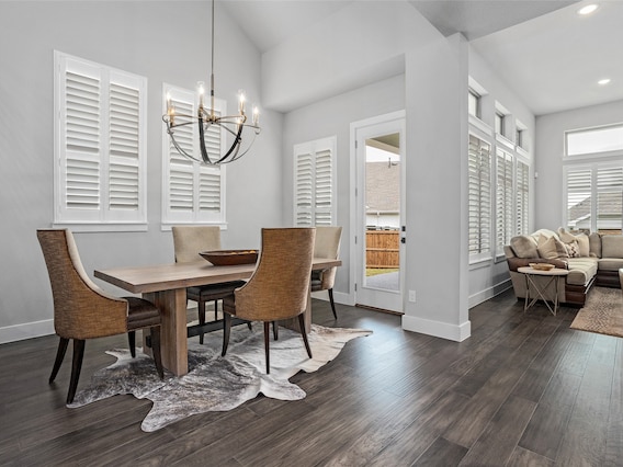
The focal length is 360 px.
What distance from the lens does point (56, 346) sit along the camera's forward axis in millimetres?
3264

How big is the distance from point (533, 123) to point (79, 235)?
26.7 ft

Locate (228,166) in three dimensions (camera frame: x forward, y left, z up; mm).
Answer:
(5020, 1147, 942)

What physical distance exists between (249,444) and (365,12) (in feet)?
14.1

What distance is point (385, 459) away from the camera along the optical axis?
1.63 m

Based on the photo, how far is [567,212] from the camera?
7.00m

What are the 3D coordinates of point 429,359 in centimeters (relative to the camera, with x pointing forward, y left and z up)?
(284, -95, -101)

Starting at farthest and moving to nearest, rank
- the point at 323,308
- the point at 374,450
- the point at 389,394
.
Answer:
1. the point at 323,308
2. the point at 389,394
3. the point at 374,450

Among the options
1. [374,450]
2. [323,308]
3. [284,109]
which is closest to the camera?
[374,450]

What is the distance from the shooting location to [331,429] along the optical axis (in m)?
1.89

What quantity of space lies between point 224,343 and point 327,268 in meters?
1.22

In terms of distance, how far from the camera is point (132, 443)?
181 centimetres

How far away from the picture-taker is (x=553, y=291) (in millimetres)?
4511

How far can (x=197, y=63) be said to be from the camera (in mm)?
4653

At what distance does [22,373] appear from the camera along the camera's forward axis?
8.81 ft

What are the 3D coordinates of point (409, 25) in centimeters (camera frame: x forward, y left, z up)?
(361, -101, 213)

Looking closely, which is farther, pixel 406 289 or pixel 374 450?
pixel 406 289

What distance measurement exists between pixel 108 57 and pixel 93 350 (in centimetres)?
301

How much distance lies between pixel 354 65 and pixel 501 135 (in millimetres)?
3035

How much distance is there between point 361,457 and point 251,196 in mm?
4144

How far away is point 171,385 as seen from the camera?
2.43m

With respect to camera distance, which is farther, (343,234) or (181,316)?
(343,234)

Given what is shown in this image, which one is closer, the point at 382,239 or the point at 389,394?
the point at 389,394
